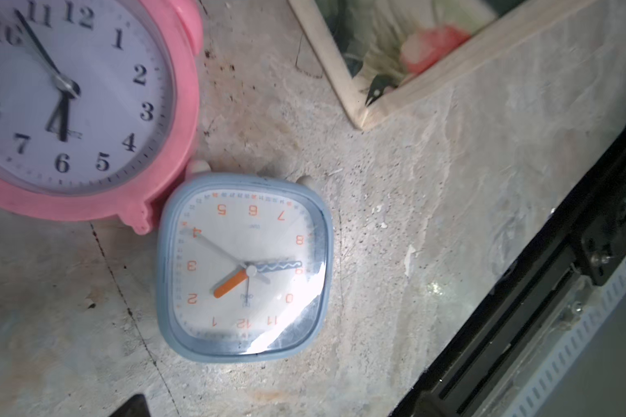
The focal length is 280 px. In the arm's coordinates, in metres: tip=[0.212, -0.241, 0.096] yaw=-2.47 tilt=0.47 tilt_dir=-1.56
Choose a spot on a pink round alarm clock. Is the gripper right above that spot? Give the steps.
Pink round alarm clock: at (51, 96)
Going straight down, the gripper lands at: (251, 333)
Error right in the picture ≈ -0.084 m
Error up in the picture ≈ 0.109 m
Picture right, in the arm's axes = (cos(yaw), sin(yaw)) = (cos(-2.47), sin(-2.47)) = (-0.783, -0.622)
Picture up, in the arm's axes = (-sin(yaw), cos(yaw)) = (0.622, -0.783)
Move = error right × picture right + error up × picture up = -0.084 × (-0.783, -0.622) + 0.109 × (0.622, -0.783) = (0.134, -0.033) m
Goal = tip + move = (0.212, -0.241) + (0.134, -0.033) = (0.346, -0.274) m
Distance to move = √(0.134² + (-0.033)²) = 0.138 m
Lined up (within 0.02 m)? 0.138 ≥ 0.02, so no
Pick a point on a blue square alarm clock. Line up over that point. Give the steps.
Blue square alarm clock: at (245, 267)
Going straight down, the gripper lands at: (251, 333)
Error right in the picture ≈ -0.002 m
Error up in the picture ≈ 0.034 m
Picture right, in the arm's axes = (cos(yaw), sin(yaw)) = (cos(-2.47), sin(-2.47)) = (-0.783, -0.622)
Picture up, in the arm's axes = (-sin(yaw), cos(yaw)) = (0.622, -0.783)
Move = error right × picture right + error up × picture up = -0.002 × (-0.783, -0.622) + 0.034 × (0.622, -0.783) = (0.023, -0.025) m
Goal = tip + move = (0.212, -0.241) + (0.023, -0.025) = (0.235, -0.266) m
Distance to move = √(0.023² + (-0.025)²) = 0.034 m
Lined up before the move (within 0.02 m)? 0.034 ≥ 0.02, so no
